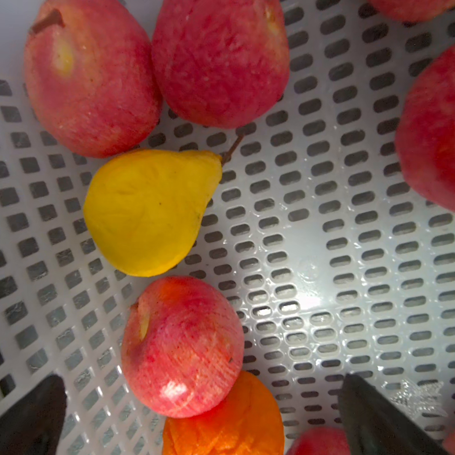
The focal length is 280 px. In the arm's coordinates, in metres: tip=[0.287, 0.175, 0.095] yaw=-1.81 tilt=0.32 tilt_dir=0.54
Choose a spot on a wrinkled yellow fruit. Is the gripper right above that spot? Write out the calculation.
Wrinkled yellow fruit: pixel (151, 190)
Where the gripper would land: (213, 340)
Gap right in the picture ≈ -0.025 m
Gap up in the picture ≈ 0.059 m
Picture right, in the arm's axes = (cos(yaw), sin(yaw)) = (cos(-1.81), sin(-1.81)) = (-0.237, -0.972)
Picture up, in the arm's axes = (-sin(yaw), cos(yaw)) = (0.972, -0.237)
Move = gap right * picture right + gap up * picture up = -0.025 * (-0.237, -0.972) + 0.059 * (0.972, -0.237) = (0.063, 0.010) m
New position = tip + move = (0.287, 0.175) + (0.063, 0.010) = (0.350, 0.185) m
Distance to move = sqrt(0.063^2 + 0.010^2) = 0.064 m
Lined up (within 0.02 m)? 0.064 >= 0.02, so no
